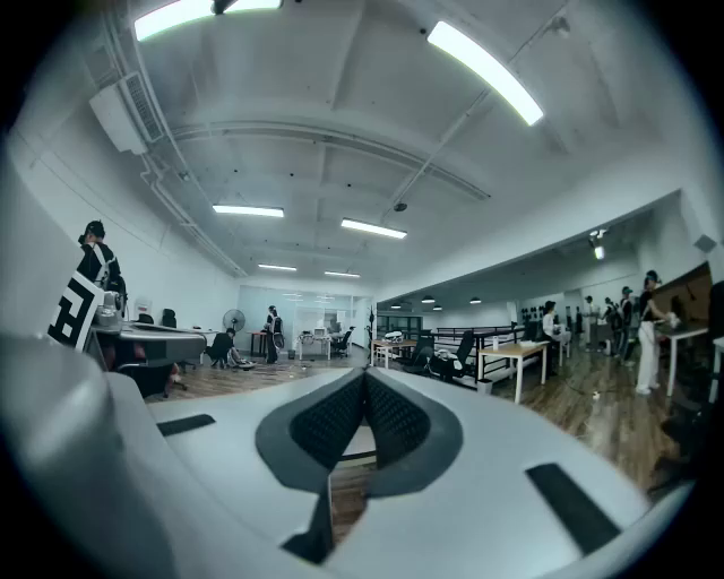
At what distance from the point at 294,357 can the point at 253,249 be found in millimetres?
3781

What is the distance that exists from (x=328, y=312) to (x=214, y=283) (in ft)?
12.45

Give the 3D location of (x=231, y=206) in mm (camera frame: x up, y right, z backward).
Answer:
(1206, -2005, -2071)

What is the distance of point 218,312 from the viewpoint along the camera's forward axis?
4.29 metres

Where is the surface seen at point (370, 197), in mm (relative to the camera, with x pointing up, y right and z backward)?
(1705, 131, -3073)

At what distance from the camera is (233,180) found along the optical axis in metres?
2.44

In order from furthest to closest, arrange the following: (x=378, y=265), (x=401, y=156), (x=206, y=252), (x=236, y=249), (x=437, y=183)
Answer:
1. (x=378, y=265)
2. (x=236, y=249)
3. (x=206, y=252)
4. (x=437, y=183)
5. (x=401, y=156)

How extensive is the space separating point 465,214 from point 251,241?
5.90 metres

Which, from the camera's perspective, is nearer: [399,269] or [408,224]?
[408,224]

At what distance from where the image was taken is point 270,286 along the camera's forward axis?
5.61m

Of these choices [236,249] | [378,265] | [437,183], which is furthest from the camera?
[378,265]

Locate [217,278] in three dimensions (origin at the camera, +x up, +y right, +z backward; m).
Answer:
(0.210, -4.337, -4.176)

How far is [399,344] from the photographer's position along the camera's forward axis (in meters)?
3.69

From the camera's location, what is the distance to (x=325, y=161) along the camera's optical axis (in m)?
2.27

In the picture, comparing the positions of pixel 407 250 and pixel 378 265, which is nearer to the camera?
pixel 407 250

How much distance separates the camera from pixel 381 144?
1.74 m

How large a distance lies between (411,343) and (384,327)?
2491 mm

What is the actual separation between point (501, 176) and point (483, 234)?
3.348 feet

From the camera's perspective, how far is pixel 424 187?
104.50 inches

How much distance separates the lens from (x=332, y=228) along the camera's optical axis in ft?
14.10

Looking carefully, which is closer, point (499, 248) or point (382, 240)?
point (499, 248)

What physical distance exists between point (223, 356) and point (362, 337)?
14.602ft

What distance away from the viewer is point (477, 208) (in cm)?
262.2
